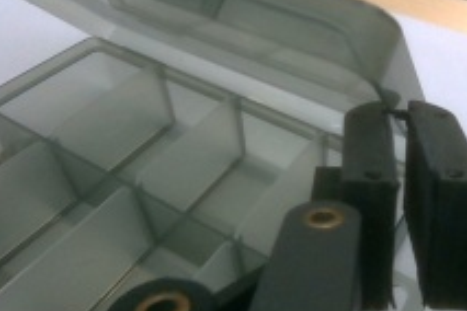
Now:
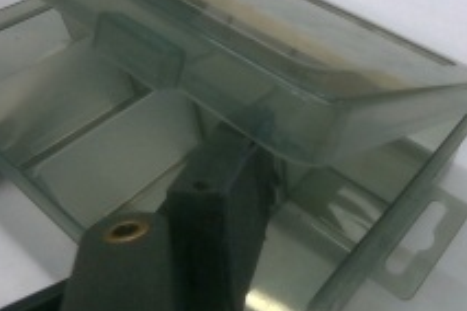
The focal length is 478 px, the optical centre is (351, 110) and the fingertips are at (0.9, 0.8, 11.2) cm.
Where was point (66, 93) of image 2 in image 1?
[1, 211]
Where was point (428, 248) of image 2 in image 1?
out of view
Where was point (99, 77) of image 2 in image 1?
[38, 185]
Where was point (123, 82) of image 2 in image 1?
[64, 186]
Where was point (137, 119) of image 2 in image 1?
[99, 223]
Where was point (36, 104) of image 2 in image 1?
out of view
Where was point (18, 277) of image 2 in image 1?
out of view
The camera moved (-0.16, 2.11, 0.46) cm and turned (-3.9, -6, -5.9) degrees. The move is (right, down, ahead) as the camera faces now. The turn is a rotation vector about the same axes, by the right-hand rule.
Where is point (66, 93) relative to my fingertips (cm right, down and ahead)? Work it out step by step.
In image 1: (1, 211)
Lens distortion: small
With the camera's turn undone = (1, 211) rotated by (3.9, 6, 5.9) degrees = (69, 141)
Parallax in y = 141 - 93 = 48 px
Pixels from centre = 141 - 110 = 31 px
Depth = (focal length * move down - pixels from centre * move ahead) / parallax = (478 * 2.11 - 31 * 0.46) / 48 = (1008.58 - 14.26) / 48 = 994.32 / 48 = 20.7 cm
Right of the camera = (x - centre x) * depth / focal length = (66 - 351) * 20.7 / 478 = -12.3 cm
Down from the camera = (y - centre y) * depth / focal length = (93 - 110) * 20.7 / 478 = -0.7 cm
Offset = (right, down, depth) - fingertips = (-12.3, -0.7, 20.7) - (0.9, 0.8, 11.2) = (-13.2, -1.5, 9.5) cm
Is that point where the fingertips would close? no
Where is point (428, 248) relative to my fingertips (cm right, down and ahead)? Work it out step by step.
In image 1: out of view, so can't triangulate
Estimated depth: about 14.9 cm
Right of the camera = (x - centre x) * depth / focal length = (428 - 351) * 14.9 / 478 = 2.4 cm
Down from the camera = (y - centre y) * depth / focal length = (248 - 110) * 14.9 / 478 = 4.3 cm
Offset = (right, down, depth) - fingertips = (2.4, 4.3, 14.9) - (0.9, 0.8, 11.2) = (1.5, 3.5, 3.7) cm
Is that point where the fingertips would close? no
